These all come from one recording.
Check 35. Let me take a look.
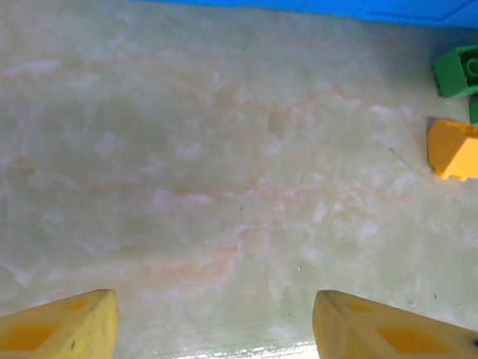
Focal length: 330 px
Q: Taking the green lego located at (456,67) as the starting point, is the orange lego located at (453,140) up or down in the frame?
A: down
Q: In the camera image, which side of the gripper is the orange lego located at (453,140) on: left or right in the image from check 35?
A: right
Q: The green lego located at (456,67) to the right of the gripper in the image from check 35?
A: yes
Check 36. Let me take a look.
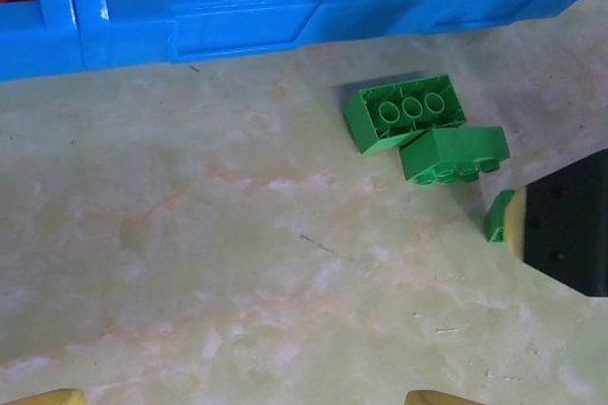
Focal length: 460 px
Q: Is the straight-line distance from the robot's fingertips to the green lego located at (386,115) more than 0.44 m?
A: no
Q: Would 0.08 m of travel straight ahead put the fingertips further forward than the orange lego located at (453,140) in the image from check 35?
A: no
